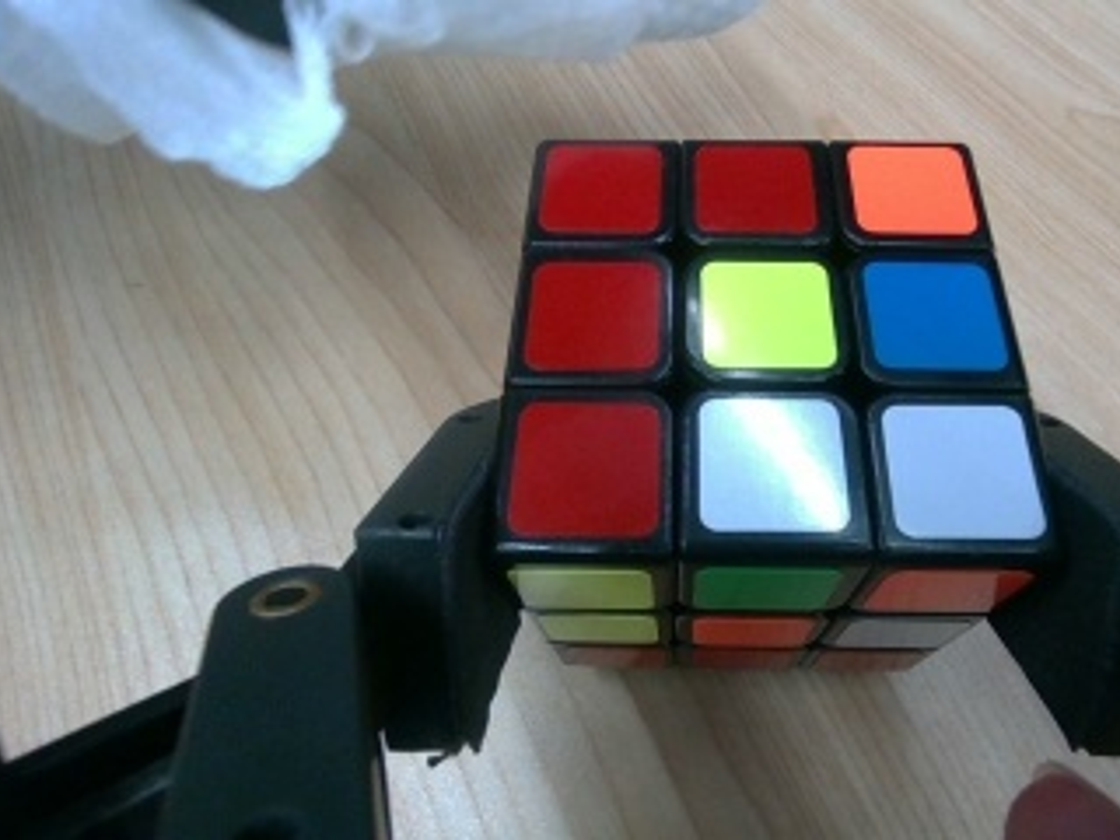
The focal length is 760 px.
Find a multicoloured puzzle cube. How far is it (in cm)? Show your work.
Pixel: (771, 498)
Endpoints: (505, 404), (1027, 404)
Apparent size = 1027 - 505 = 522 px
Physical size: about 4.8 cm
Depth = focal length * physical size / apparent size = 760 * 4.8 / 522 = 7.0 cm
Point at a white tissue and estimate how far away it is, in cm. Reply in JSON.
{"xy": [124, 68], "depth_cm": 8.6}
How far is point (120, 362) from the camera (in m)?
0.16
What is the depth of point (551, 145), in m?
0.08
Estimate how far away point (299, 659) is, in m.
0.06
